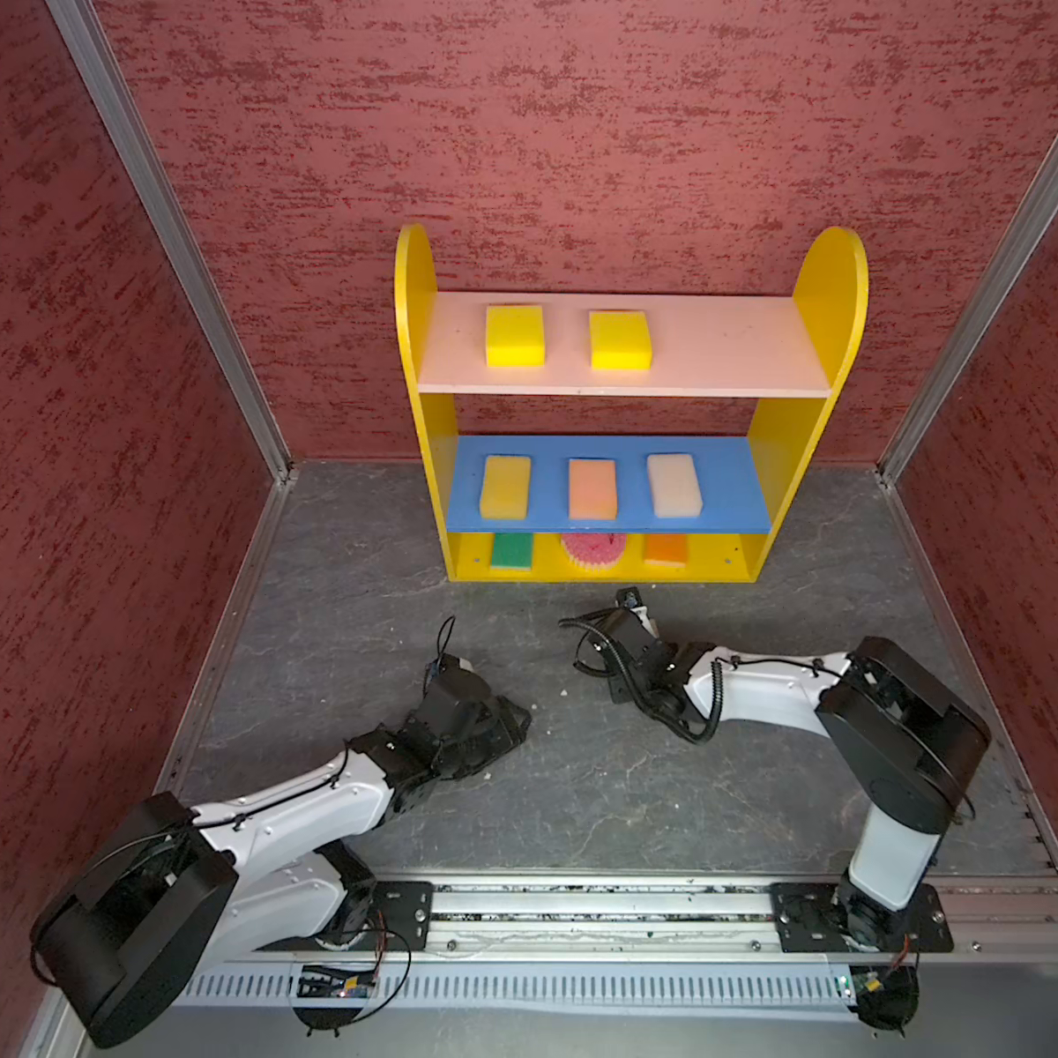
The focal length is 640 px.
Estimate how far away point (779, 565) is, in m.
1.087
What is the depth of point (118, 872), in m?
0.432
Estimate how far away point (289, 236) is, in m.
0.930
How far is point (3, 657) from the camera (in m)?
0.645
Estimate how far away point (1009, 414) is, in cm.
96.2
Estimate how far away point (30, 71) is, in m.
0.686
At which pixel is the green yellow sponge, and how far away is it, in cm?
(511, 550), 107.1 cm
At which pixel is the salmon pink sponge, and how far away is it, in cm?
(592, 482), 98.3 cm
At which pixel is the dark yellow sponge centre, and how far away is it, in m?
(505, 491), 0.980 m
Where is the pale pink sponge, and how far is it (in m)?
(675, 483), 0.991 m
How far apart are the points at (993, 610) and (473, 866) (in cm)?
85.8
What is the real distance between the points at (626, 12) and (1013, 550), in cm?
88.9
